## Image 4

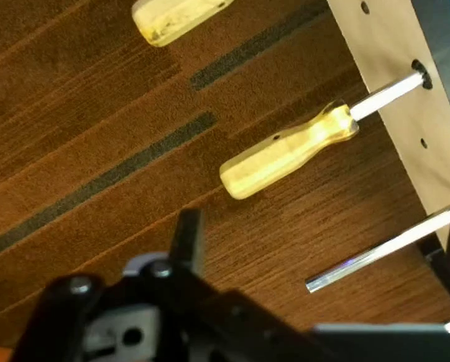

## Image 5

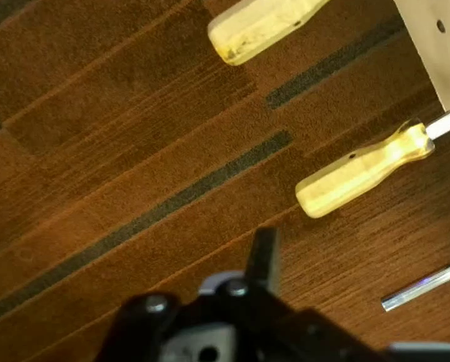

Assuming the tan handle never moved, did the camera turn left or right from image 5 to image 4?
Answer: Right
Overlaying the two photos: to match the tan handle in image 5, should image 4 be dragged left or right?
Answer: Right
